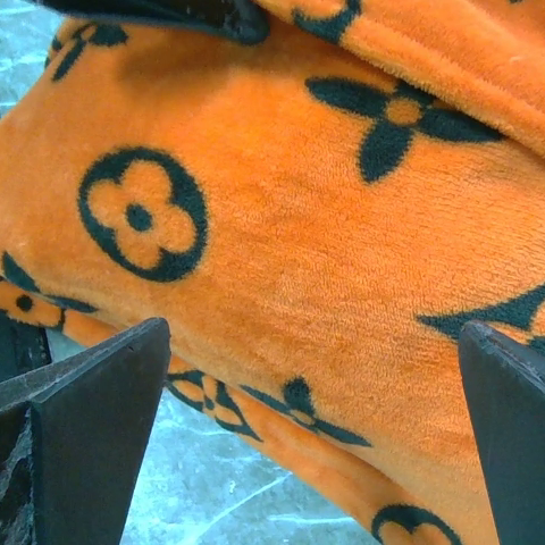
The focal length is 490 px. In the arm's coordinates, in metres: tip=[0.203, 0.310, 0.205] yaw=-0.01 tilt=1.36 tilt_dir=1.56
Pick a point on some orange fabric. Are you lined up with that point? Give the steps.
Orange fabric: at (513, 164)
Going straight down, the gripper lands at: (321, 372)
Offset right in the picture: about 0.066 m
Offset up in the picture: about 0.056 m
Picture right, in the arm's axes = (cos(yaw), sin(yaw)) = (cos(-0.01), sin(-0.01)) = (1.000, -0.010)
Picture up, in the arm's axes = (-sin(yaw), cos(yaw)) = (0.010, 1.000)
Move = offset right * picture right + offset up * picture up = 0.066 * (1.000, -0.010) + 0.056 * (0.010, 1.000) = (0.067, 0.055) m
Goal = tip + move = (0.203, 0.310) + (0.067, 0.055) = (0.270, 0.365) m
Distance to move = sqrt(0.067^2 + 0.055^2) = 0.087 m
Lined up (within 0.02 m)? 0.087 >= 0.02, so no
